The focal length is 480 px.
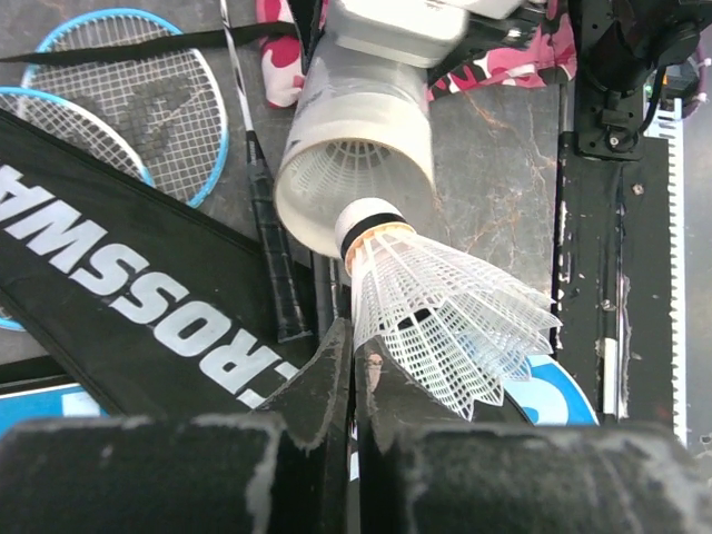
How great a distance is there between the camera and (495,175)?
48.6 cm

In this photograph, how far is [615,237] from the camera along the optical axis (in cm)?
47.7

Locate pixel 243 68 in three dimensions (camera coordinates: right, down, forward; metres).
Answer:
(-0.116, -0.204, 0.493)

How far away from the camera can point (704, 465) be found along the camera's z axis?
0.434m

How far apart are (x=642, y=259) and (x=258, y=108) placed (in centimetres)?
41.3

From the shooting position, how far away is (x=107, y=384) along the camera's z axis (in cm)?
39.2

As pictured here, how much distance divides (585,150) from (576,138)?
0.016 metres

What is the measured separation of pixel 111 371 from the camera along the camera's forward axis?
39.5cm

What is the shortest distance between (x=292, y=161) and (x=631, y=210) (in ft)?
1.396

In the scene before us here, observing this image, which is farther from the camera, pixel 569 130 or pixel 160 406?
pixel 569 130

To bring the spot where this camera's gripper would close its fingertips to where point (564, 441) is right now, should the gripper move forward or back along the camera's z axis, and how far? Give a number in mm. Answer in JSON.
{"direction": "back", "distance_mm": 116}

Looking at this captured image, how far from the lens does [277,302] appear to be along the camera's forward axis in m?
0.413

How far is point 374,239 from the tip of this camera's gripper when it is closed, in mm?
31

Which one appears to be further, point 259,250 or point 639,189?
point 639,189

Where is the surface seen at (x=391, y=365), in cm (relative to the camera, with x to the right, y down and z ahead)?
(0.7, 2.1, 10.2)

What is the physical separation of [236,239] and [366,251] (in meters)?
0.304

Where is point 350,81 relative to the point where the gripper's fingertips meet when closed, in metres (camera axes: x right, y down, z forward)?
(-0.002, -0.101, 0.062)

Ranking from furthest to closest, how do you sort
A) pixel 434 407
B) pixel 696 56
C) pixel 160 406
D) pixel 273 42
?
pixel 696 56
pixel 273 42
pixel 160 406
pixel 434 407

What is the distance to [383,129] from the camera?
0.180m

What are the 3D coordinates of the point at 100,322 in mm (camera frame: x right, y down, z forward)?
(-214, 46, 402)

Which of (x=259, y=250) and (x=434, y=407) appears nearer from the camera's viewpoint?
(x=434, y=407)

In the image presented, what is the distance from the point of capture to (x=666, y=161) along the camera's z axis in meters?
0.495

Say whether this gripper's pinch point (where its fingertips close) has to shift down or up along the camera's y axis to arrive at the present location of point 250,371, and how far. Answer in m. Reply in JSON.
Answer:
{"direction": "down", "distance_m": 0.069}

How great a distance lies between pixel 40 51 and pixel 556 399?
593 mm

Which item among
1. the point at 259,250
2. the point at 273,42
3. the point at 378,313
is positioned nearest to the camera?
the point at 378,313

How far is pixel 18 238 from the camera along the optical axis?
408 millimetres

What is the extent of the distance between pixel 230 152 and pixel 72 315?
0.205 m
